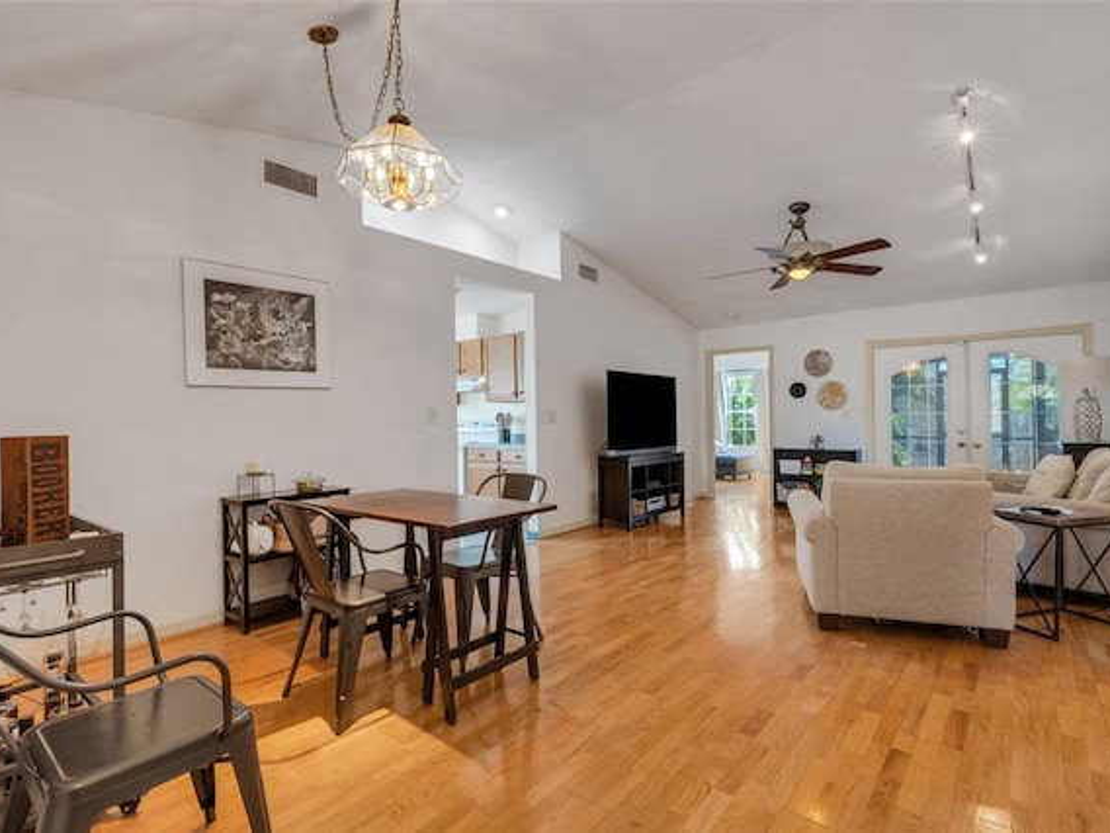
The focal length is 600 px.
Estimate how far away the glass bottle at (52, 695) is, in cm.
179.7
